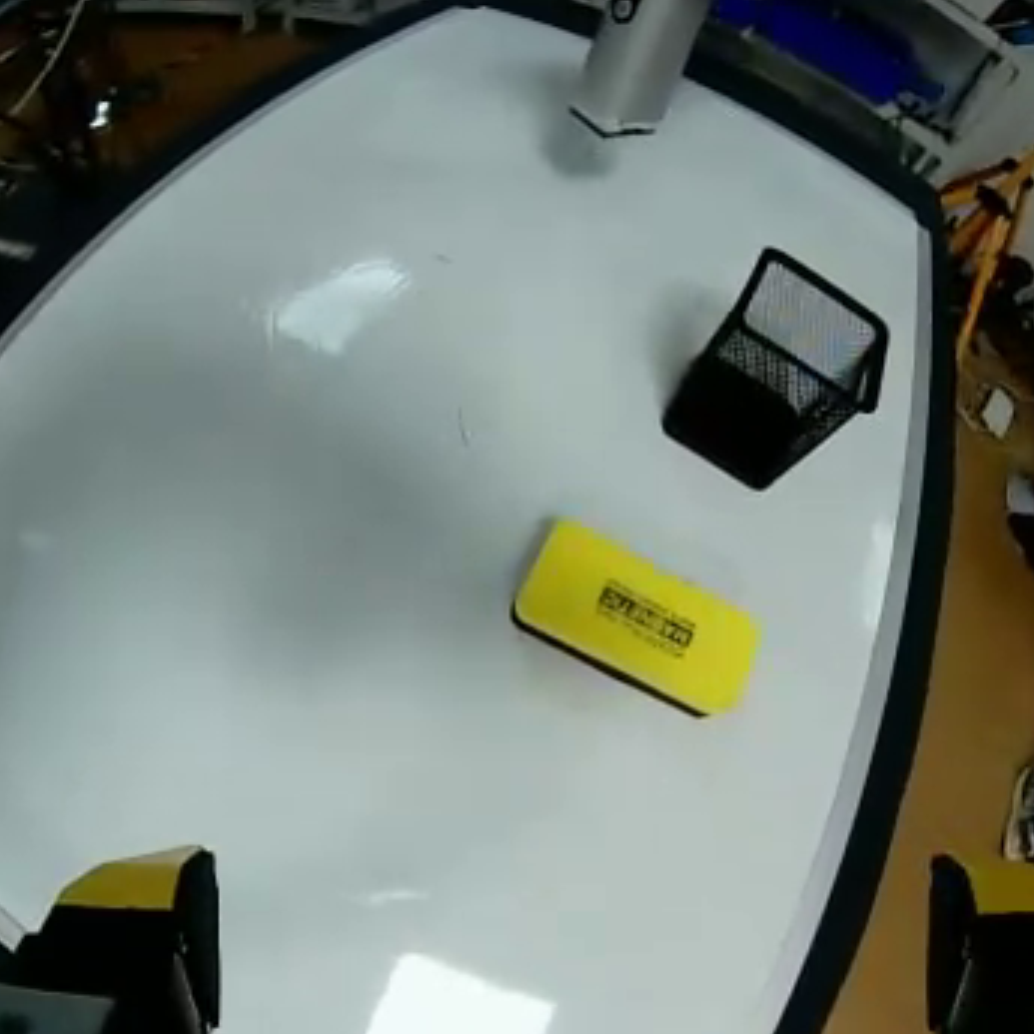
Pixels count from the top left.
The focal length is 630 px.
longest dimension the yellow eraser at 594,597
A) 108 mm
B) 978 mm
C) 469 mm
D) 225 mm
A
